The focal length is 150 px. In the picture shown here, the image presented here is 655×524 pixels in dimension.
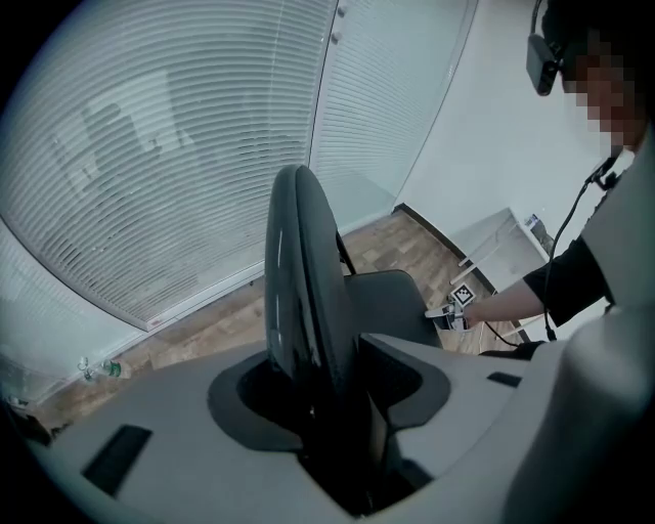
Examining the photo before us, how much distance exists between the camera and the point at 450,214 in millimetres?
1347

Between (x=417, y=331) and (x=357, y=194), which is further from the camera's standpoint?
(x=357, y=194)

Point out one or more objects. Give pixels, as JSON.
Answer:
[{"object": "backrest", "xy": [301, 265]}]

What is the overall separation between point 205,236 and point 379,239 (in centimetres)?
124.8

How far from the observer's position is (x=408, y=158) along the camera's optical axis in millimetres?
1036

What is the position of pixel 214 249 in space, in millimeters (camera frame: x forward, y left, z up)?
(597, 506, 56)

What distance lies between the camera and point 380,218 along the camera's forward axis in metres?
1.527

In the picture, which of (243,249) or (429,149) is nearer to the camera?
(243,249)

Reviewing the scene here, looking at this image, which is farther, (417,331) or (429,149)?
(429,149)

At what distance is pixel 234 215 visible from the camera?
559 mm

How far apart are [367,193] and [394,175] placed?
0.319 metres

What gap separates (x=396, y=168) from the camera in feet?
3.430

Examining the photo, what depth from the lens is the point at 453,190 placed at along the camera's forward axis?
1187 mm

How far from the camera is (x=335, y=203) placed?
0.912 m

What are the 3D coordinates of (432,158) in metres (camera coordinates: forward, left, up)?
(1.136, -0.985, 0.982)

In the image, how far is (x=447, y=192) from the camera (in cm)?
124.2

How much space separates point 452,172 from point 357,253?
1.217m

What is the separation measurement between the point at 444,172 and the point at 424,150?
0.283m
